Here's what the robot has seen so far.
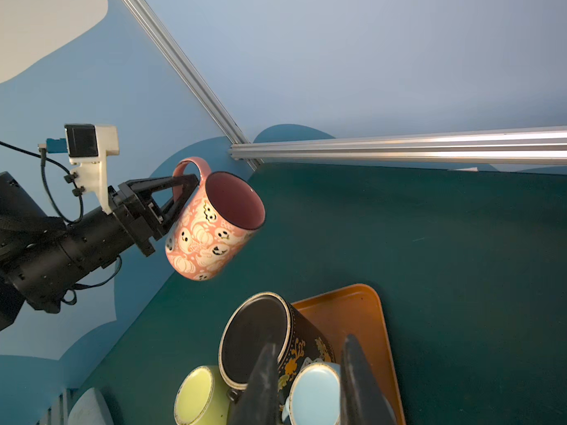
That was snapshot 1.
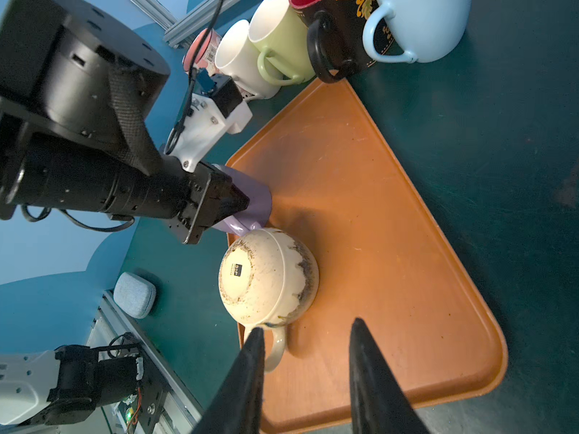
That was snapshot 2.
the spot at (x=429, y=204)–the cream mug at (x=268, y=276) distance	169 mm
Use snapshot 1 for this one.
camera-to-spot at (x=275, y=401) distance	76 mm
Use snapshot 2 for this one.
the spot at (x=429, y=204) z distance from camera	237 mm
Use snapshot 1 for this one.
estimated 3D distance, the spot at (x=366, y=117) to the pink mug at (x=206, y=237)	369 mm
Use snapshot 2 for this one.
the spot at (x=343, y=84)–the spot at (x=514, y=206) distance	243 mm
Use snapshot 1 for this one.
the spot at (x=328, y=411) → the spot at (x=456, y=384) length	146 mm
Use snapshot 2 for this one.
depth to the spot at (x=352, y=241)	275 mm
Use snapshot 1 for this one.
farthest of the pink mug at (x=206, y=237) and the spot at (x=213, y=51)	the spot at (x=213, y=51)
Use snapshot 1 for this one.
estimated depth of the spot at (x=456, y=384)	286 mm
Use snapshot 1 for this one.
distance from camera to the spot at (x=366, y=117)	508 mm
